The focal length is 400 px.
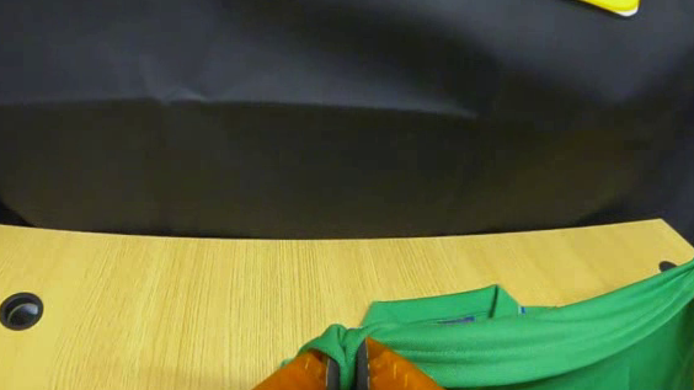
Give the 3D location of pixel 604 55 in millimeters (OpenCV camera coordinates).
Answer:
(276, -169, 332)

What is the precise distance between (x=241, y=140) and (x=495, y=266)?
0.30m

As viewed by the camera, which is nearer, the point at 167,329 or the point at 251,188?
the point at 167,329

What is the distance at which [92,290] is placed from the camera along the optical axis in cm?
29.5

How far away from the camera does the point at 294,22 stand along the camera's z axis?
0.923ft

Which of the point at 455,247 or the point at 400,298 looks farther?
the point at 455,247

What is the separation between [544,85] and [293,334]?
35.0cm

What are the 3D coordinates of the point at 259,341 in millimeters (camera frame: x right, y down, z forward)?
(-70, 131, 286)

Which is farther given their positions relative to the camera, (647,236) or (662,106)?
(647,236)

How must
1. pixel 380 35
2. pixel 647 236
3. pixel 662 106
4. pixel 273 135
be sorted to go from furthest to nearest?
pixel 647 236 > pixel 662 106 > pixel 273 135 > pixel 380 35

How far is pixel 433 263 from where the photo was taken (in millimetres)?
396

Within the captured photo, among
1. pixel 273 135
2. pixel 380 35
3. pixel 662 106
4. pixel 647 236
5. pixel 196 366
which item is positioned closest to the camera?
pixel 196 366

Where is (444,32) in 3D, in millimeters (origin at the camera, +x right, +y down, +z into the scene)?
(83, -156, 300)

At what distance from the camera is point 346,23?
287 millimetres

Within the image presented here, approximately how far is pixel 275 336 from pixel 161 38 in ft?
0.94

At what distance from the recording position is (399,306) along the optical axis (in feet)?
1.08

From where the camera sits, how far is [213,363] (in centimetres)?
26.0

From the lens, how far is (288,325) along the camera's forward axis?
0.31 meters

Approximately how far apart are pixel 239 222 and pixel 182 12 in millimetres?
234

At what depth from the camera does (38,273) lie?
29.3 centimetres

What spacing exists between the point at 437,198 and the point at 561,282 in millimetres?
177

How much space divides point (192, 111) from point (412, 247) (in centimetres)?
27.0

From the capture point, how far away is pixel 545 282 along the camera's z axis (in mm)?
375
